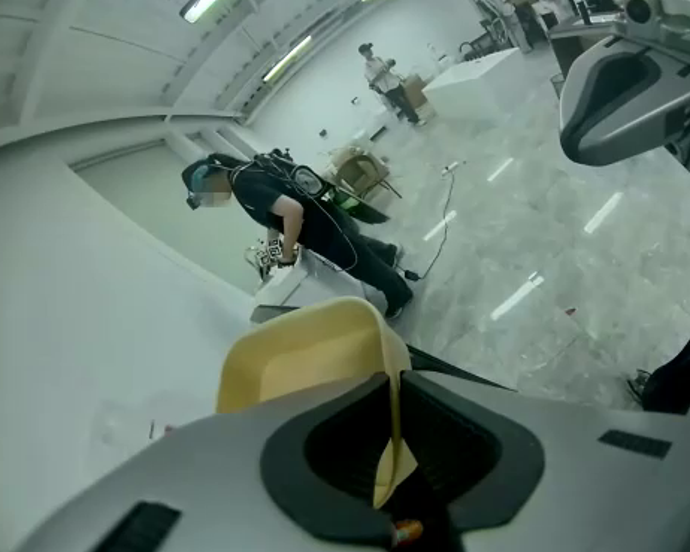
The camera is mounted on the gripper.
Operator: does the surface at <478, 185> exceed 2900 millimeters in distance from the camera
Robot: no
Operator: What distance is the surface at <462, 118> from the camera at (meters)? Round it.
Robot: about 2.36 meters
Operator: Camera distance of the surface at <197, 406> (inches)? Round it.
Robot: about 33 inches
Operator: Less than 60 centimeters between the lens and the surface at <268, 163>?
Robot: no
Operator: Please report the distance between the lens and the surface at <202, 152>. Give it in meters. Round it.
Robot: about 2.24 meters
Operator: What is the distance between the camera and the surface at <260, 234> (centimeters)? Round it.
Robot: about 240 centimeters
